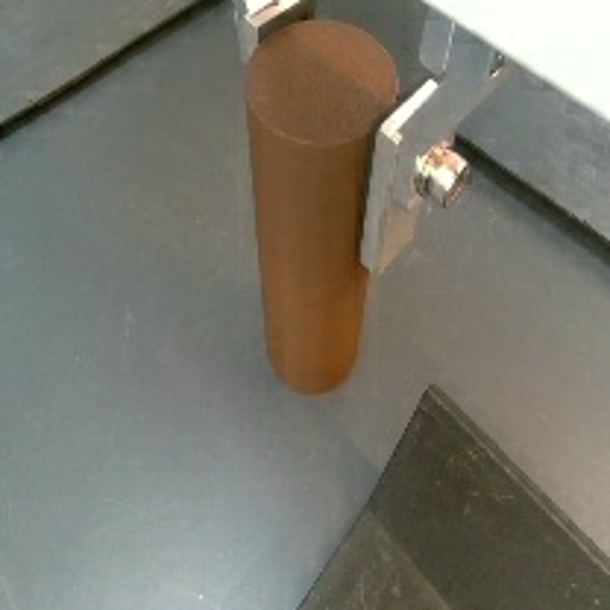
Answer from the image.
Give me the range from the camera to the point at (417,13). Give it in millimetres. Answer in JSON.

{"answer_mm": 256}

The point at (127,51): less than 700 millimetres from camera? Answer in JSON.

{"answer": true}

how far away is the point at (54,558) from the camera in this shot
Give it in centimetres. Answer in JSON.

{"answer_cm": 16.2}

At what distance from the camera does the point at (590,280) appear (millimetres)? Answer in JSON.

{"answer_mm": 217}

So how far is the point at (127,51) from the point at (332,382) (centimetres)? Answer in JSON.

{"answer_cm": 22.2}

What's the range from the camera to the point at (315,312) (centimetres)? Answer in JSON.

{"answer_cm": 15.5}

